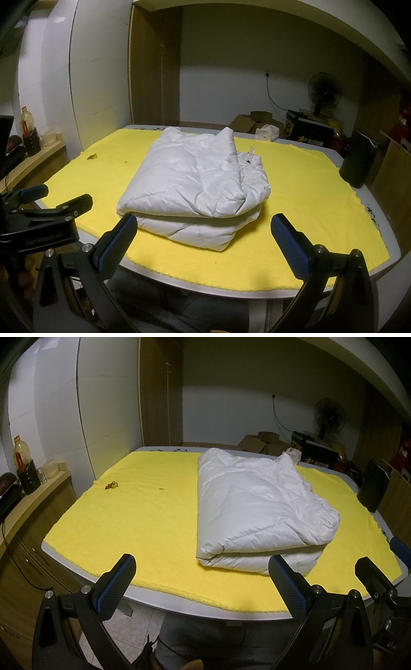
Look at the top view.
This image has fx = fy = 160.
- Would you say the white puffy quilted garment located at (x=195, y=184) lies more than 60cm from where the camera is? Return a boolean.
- false
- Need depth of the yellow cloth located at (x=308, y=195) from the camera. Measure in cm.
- Estimated at 49.9cm.
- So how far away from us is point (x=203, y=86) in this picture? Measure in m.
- I'd say 1.903m.
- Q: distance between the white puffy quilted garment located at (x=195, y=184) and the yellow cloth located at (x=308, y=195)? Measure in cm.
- Close to 44.6cm.
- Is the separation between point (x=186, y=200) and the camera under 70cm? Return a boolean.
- true
